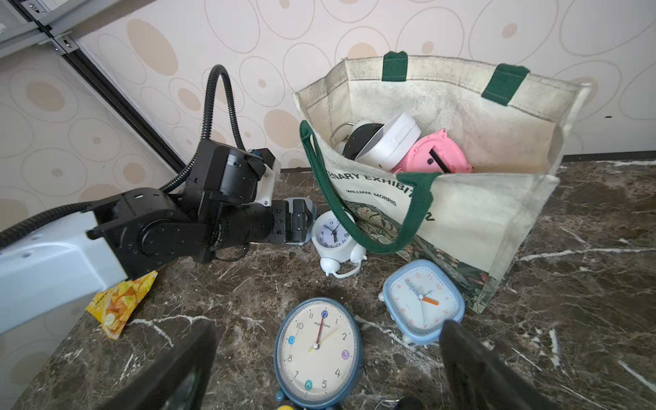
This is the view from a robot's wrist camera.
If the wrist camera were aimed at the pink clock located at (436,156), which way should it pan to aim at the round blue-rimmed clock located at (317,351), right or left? Left
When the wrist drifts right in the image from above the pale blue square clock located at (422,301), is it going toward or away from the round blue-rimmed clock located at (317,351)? Away from
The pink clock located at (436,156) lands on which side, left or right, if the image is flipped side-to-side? Left
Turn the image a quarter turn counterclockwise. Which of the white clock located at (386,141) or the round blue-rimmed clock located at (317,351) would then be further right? The round blue-rimmed clock
